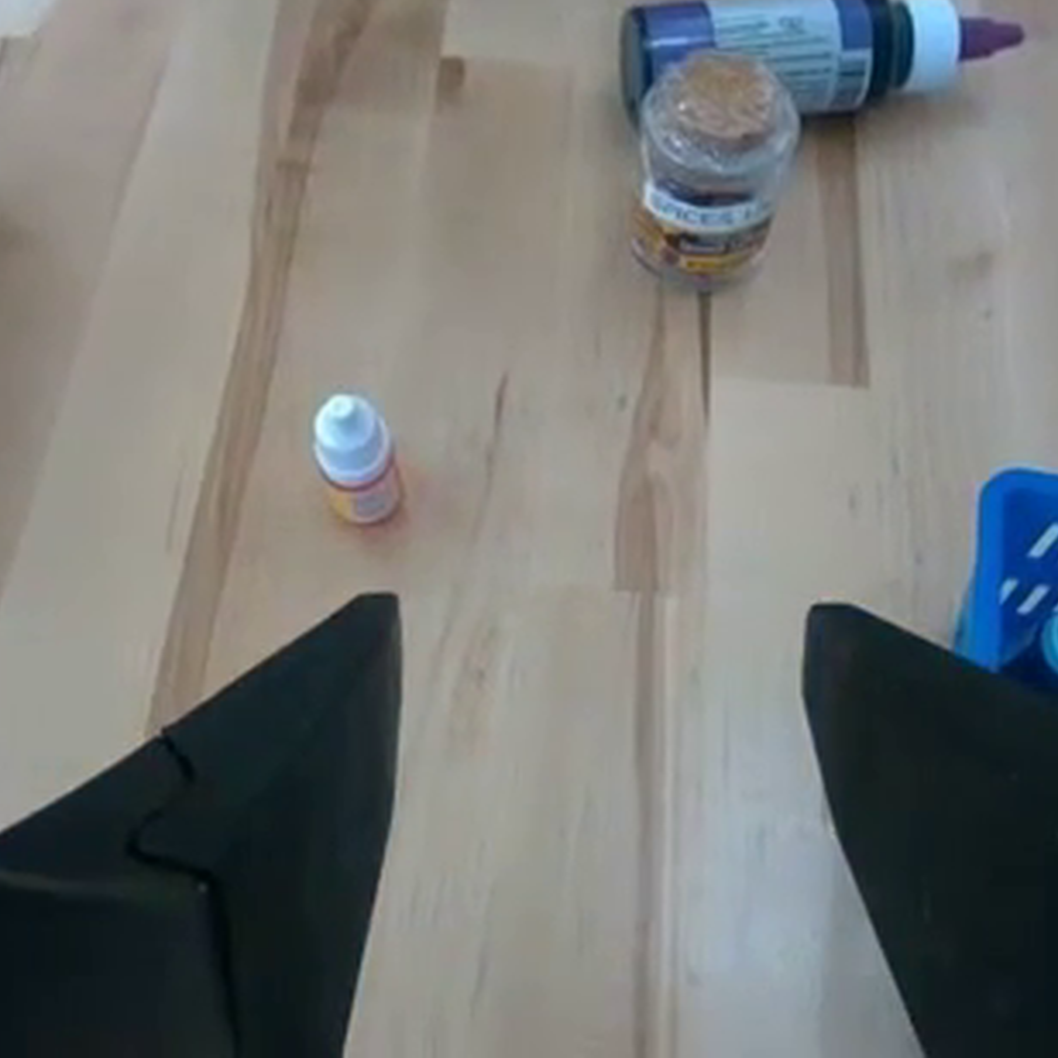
Q1. Which border of the frame, right or left, lies furthest from the spice jar?
A1. left

Q2. Does the spice jar fall inside the left half of the frame?
A2. no

